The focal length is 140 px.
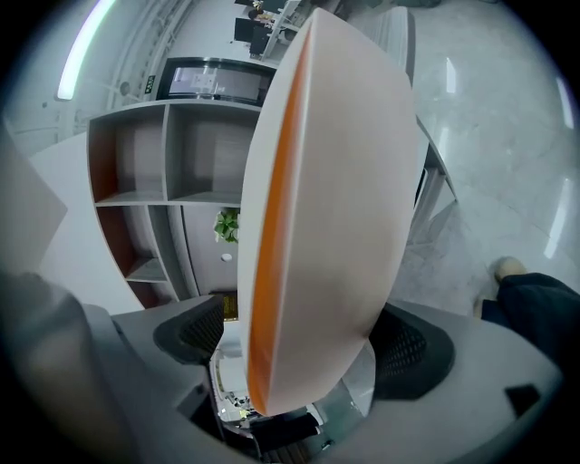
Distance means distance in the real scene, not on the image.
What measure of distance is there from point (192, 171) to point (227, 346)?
1.613 meters

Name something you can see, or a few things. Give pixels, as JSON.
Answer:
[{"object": "board", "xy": [334, 182]}]

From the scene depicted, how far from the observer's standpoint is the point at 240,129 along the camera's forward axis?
364 millimetres

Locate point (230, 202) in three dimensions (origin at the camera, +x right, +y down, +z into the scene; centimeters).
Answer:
(-16.8, -8.3, 36.1)

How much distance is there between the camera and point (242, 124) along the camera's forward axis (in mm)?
356

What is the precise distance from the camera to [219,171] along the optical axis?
410 mm

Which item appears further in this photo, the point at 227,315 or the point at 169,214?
the point at 227,315

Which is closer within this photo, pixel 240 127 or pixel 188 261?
pixel 240 127

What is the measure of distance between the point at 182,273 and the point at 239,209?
0.432 meters

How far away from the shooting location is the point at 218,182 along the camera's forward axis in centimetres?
42.6

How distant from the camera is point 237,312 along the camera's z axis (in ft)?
2.030

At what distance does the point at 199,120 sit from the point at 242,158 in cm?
18.4

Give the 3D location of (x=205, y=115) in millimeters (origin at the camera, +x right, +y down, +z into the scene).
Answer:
(-254, -347, 295)

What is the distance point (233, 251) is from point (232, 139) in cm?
44.8

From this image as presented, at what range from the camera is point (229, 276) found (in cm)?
65.0

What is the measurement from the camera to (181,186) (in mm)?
362

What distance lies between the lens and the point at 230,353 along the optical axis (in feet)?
3.998

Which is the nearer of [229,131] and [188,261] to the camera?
[229,131]
